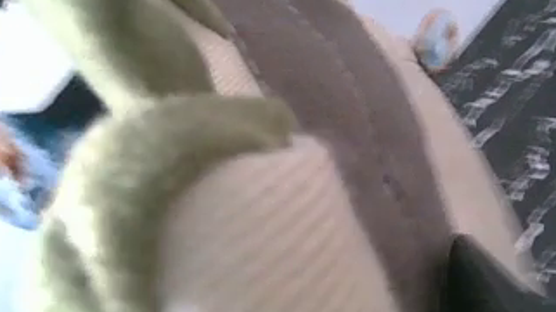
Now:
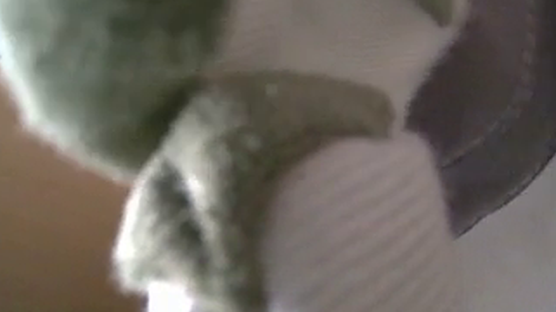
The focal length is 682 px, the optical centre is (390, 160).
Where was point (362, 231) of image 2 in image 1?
moved
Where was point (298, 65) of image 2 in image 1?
moved
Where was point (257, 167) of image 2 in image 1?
moved
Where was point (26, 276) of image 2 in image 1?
out of view
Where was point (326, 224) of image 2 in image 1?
moved
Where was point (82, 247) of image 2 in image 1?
out of view
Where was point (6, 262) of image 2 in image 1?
out of view
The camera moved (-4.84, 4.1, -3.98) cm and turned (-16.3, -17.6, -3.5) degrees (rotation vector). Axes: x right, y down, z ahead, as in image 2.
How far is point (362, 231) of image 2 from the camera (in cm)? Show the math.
Match in image 1: it moved, so can't triangulate
Estimated depth ≈ 3.6 cm
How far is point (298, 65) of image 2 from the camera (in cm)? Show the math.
Match in image 1: it moved, so can't triangulate
Estimated depth ≈ 4.5 cm
